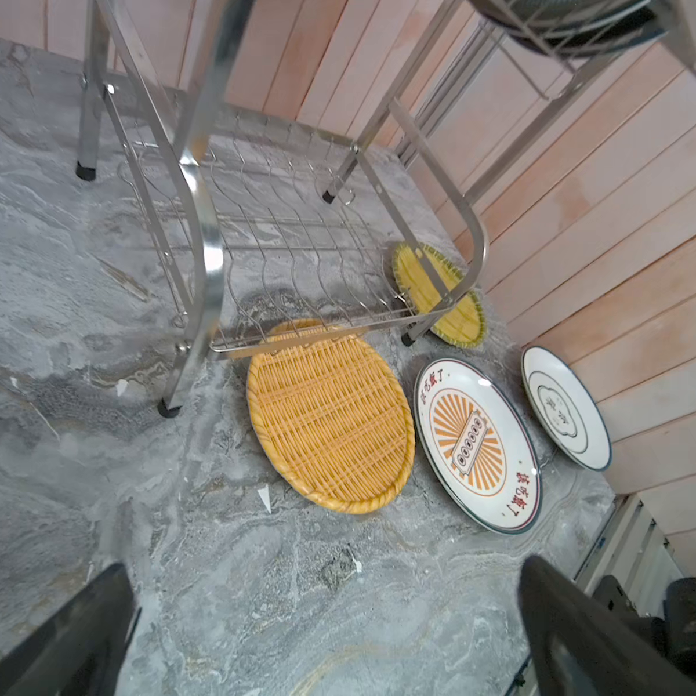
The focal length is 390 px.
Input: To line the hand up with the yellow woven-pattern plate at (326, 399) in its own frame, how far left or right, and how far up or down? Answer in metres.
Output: 0.005 m right / 0.110 m down
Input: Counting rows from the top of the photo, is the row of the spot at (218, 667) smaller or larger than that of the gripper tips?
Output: larger
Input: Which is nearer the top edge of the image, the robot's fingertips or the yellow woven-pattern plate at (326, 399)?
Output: the yellow woven-pattern plate at (326, 399)
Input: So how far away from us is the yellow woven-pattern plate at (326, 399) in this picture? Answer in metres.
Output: 0.369 m
